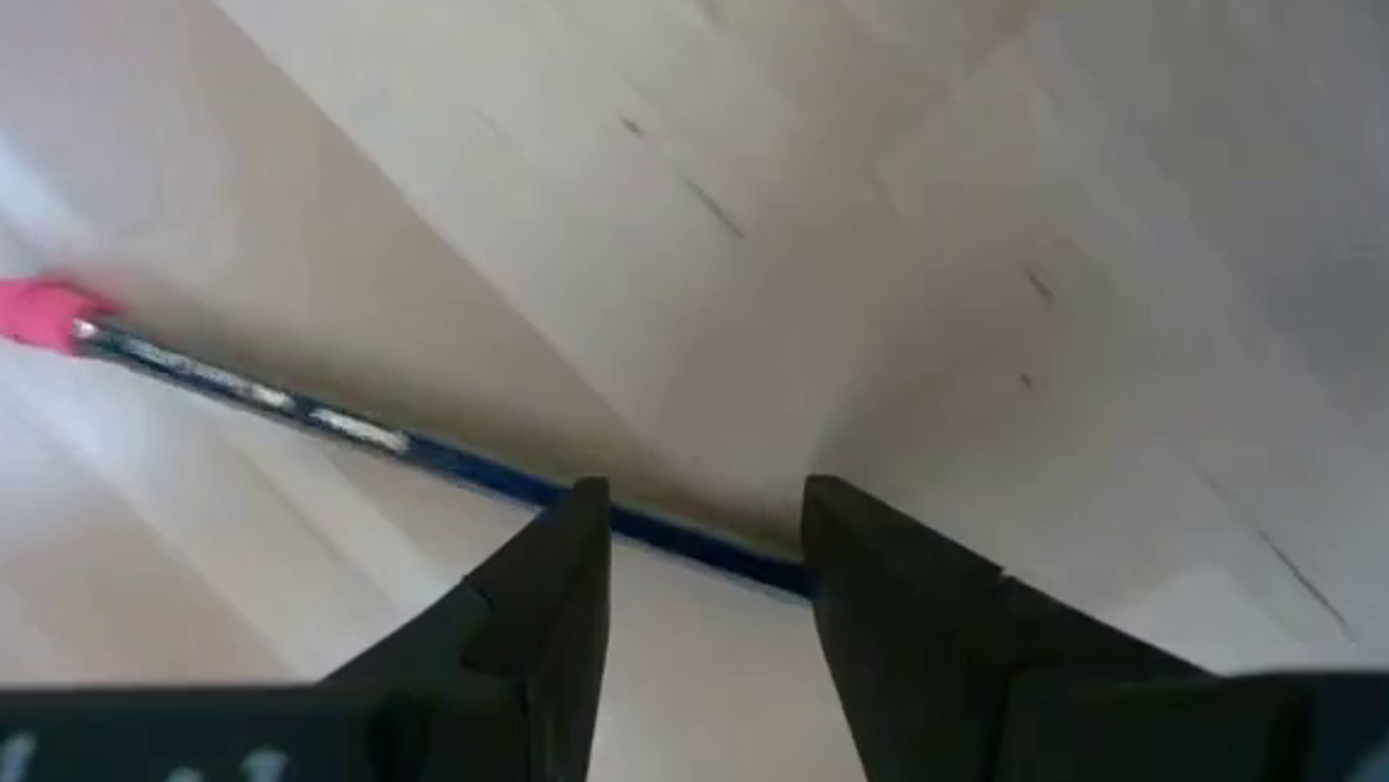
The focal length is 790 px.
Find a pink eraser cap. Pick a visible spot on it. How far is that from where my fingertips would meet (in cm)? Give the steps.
Where the fingertips would meet: at (724, 517), depth ≈ 10.9 cm
Pink eraser cap: at (32, 309), depth ≈ 13.3 cm
Forward = object depth - fingertip depth = 13.3 - 10.9 = 2.4 cm
Right of the fingertips ≈ -11.6 cm
Down from the fingertips ≈ -3.1 cm
Distance = √(forward² + right² + down²) = √(2.4² + (-11.6)² + (-3.1)²) = 12.2 cm
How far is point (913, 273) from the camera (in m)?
0.097
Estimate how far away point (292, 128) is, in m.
0.115
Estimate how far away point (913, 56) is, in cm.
8.8
